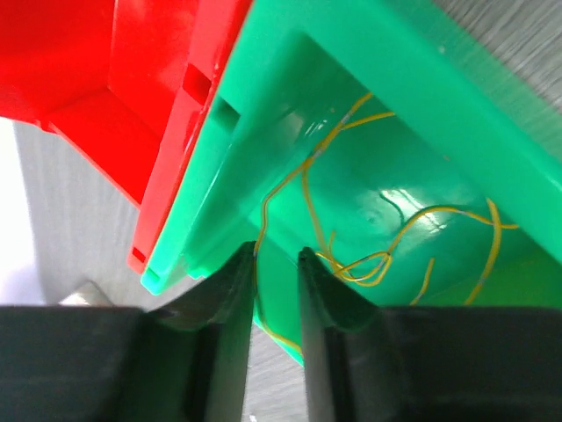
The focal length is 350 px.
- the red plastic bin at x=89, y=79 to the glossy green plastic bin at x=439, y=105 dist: 0.205 metres
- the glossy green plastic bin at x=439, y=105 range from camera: 0.058 metres
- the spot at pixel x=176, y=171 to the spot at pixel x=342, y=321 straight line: 0.063 metres
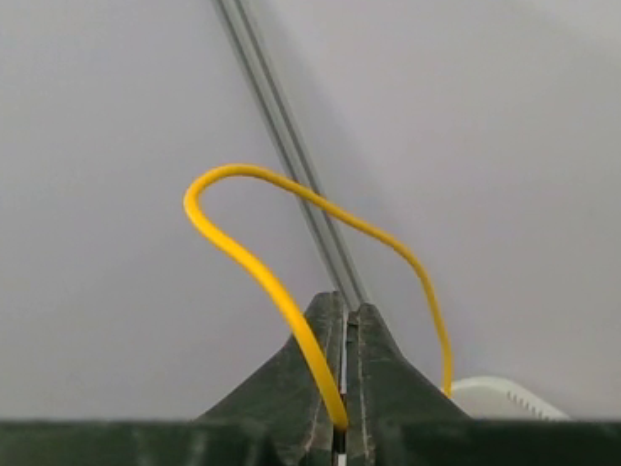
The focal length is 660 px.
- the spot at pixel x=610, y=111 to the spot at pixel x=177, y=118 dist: 0.488 metres
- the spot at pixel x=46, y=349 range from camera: 0.711 metres
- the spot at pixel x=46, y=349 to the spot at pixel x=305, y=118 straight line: 0.419 metres
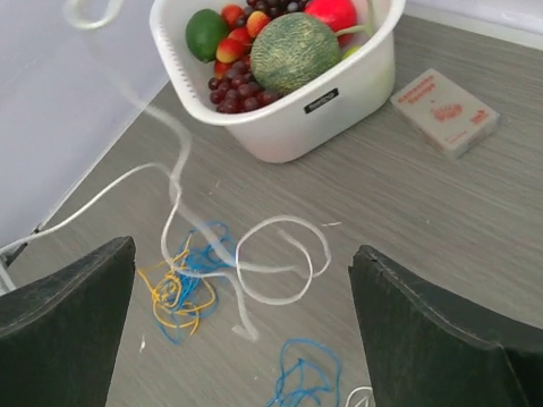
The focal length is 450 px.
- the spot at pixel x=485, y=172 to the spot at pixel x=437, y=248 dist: 0.107 metres
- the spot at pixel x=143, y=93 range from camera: 0.847 metres
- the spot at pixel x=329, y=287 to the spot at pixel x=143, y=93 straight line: 0.549 metres
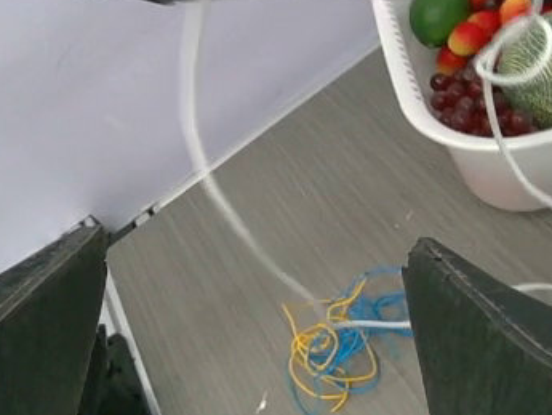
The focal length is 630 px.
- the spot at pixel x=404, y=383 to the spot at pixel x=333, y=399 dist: 0.067 metres
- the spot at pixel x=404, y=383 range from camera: 0.576 metres
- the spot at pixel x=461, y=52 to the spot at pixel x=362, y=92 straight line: 0.155 metres
